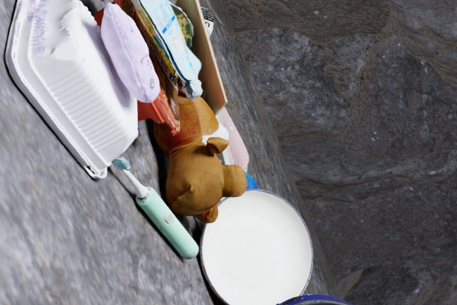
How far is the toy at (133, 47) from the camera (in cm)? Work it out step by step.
Edge pixels: (107, 3), (150, 102)
True size ≈ 10.9 cm
Size in pixels = sqrt((150 - 107)^2 + (102 - 3)^2) = 108 px
Focal length ≈ 620 px
Distance from the camera = focal length * true size / size in pixels = 620 * 10.9 / 108 = 62.6 cm
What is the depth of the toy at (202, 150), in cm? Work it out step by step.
Edge pixels: (180, 95), (229, 197)
True size ≈ 16.1 cm
Size in pixels = sqrt((229 - 180)^2 + (197 - 95)^2) = 113 px
Distance from the camera = focal length * true size / size in pixels = 620 * 16.1 / 113 = 88.3 cm
